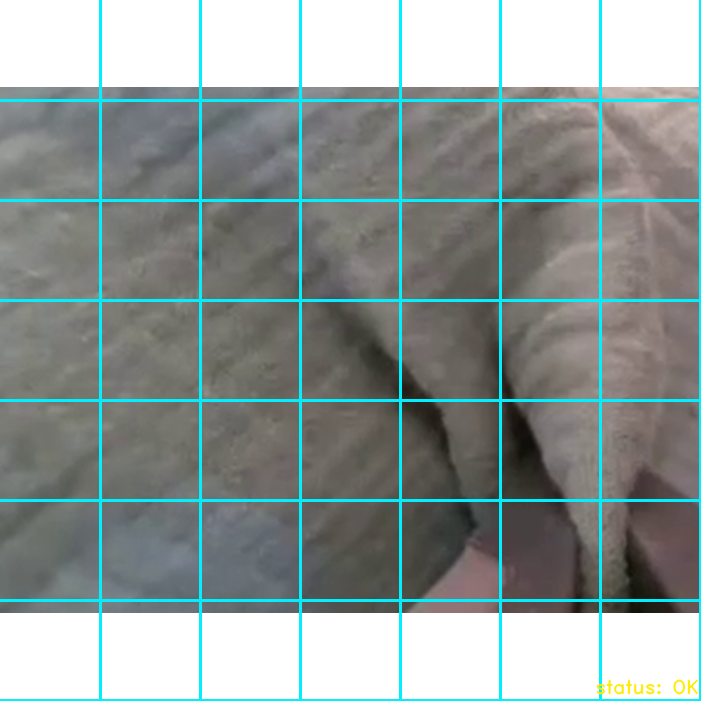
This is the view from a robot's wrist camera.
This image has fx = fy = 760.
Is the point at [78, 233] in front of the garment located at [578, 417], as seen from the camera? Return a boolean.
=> False
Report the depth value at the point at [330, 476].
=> 10.5 centimetres
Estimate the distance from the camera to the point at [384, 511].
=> 10.6 centimetres
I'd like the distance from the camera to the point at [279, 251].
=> 11.1 centimetres
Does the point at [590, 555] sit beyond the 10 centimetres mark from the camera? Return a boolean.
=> False
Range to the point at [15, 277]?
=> 10.7 centimetres
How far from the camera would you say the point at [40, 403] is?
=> 10.3 centimetres
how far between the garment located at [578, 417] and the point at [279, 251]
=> 4.8 centimetres
